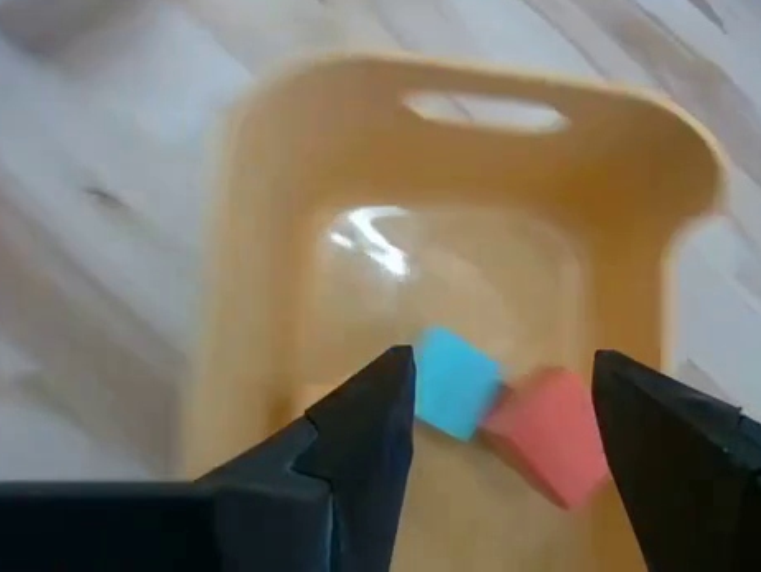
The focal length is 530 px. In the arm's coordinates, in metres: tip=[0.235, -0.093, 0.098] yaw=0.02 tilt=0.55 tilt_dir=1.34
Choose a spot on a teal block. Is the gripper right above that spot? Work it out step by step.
Teal block: at (453, 379)
Spot straight below the gripper: (457, 370)
Offset right in the image ≈ -0.001 m
Offset up in the image ≈ -0.003 m
Image right, in the arm's axes = (cos(yaw), sin(yaw)) = (cos(0.02), sin(0.02)) = (1.000, 0.020)
Image up, in the arm's axes = (-sin(yaw), cos(yaw)) = (-0.020, 1.000)
Move = offset right · image right + offset up · image up = -0.001 · (1.000, 0.020) + (-0.003) · (-0.020, 1.000) = (-0.001, -0.003) m
Goal = tip + move = (0.235, -0.093) + (-0.001, -0.003) = (0.234, -0.096) m
Length of the move = √((-0.001)² + (-0.003)²) = 0.003 m
Lined up (within 0.02 m)? 0.003 < 0.02, so yes
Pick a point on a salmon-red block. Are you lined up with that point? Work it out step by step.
Salmon-red block: at (554, 431)
Spot straight below the gripper: (457, 370)
Offset right in the image ≈ 0.026 m
Offset up in the image ≈ -0.019 m
Image right, in the arm's axes = (cos(yaw), sin(yaw)) = (cos(0.02), sin(0.02)) = (1.000, 0.020)
Image up, in the arm's axes = (-sin(yaw), cos(yaw)) = (-0.020, 1.000)
Move = offset right · image right + offset up · image up = 0.026 · (1.000, 0.020) + (-0.019) · (-0.020, 1.000) = (0.026, -0.018) m
Goal = tip + move = (0.235, -0.093) + (0.026, -0.018) = (0.261, -0.111) m
Length of the move = √(0.026² + (-0.018)²) = 0.032 m
Lined up (within 0.02 m)? 0.032 ≥ 0.02, so no
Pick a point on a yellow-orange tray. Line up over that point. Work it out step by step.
Yellow-orange tray: at (483, 78)
Spot straight below the gripper: (457, 370)
Offset right in the image ≈ 0.000 m
Offset up in the image ≈ 0.079 m
Image right, in the arm's axes = (cos(yaw), sin(yaw)) = (cos(0.02), sin(0.02)) = (1.000, 0.020)
Image up, in the arm's axes = (-sin(yaw), cos(yaw)) = (-0.020, 1.000)
Move = offset right · image right + offset up · image up = 0.000 · (1.000, 0.020) + 0.079 · (-0.020, 1.000) = (-0.002, 0.079) m
Goal = tip + move = (0.235, -0.093) + (-0.002, 0.079) = (0.233, -0.014) m
Length of the move = √((-0.002)² + 0.079²) = 0.079 m
Lined up before moving (within 0.02 m)? 0.079 ≥ 0.02, so no
